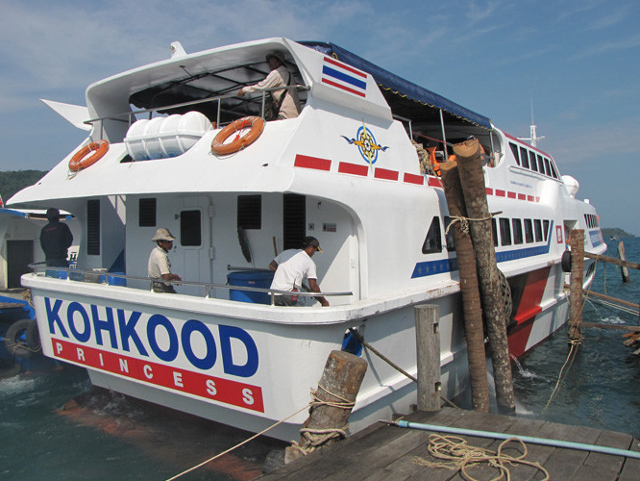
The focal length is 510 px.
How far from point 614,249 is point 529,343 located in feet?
248

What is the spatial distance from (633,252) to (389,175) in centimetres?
6921

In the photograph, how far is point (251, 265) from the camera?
5.95 metres

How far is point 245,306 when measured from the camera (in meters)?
4.49

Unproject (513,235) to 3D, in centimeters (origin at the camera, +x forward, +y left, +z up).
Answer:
(886, -332, 9)

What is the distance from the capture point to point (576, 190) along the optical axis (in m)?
15.2

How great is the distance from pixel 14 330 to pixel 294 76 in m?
7.06

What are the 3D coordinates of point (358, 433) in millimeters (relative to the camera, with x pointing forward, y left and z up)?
(4221, -319, -1580)

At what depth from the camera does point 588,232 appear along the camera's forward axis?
14023mm

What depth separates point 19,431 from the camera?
6443 millimetres

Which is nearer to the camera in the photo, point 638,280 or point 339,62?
point 339,62

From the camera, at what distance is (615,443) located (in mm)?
3792

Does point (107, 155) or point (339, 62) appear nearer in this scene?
point (339, 62)

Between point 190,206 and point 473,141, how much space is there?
3.42 m

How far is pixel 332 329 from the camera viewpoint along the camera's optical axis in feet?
14.7

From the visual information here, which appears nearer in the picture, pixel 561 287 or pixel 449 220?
pixel 449 220

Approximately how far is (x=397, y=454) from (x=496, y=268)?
3.30 metres

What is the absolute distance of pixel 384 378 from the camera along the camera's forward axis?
531 centimetres

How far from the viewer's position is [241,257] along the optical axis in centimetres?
602

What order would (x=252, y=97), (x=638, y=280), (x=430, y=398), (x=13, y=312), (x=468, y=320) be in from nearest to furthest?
(x=430, y=398) < (x=468, y=320) < (x=252, y=97) < (x=13, y=312) < (x=638, y=280)

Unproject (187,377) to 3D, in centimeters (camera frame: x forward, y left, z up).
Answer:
(507, 131, -135)

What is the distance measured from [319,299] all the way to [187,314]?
1.28 metres

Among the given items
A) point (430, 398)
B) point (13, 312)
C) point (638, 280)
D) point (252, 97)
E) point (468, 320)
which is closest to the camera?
point (430, 398)
